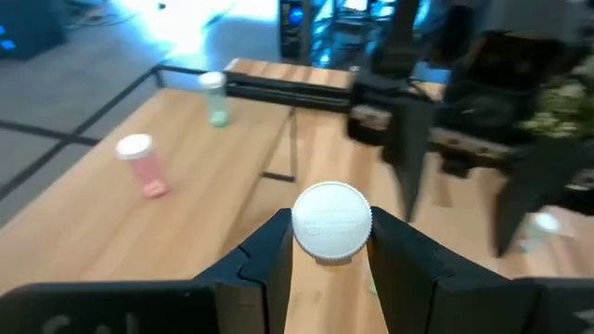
From where the picture was taken, the white cap is about 10 cm away.
From the image, the width of the white cap is estimated at 3 cm.
